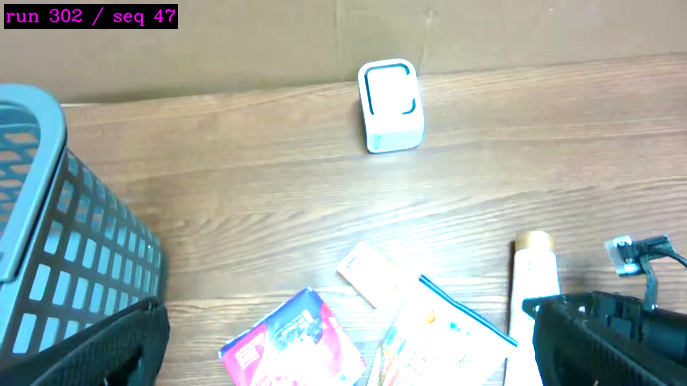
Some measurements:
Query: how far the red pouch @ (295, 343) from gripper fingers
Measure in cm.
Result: Roughly 33.7 cm
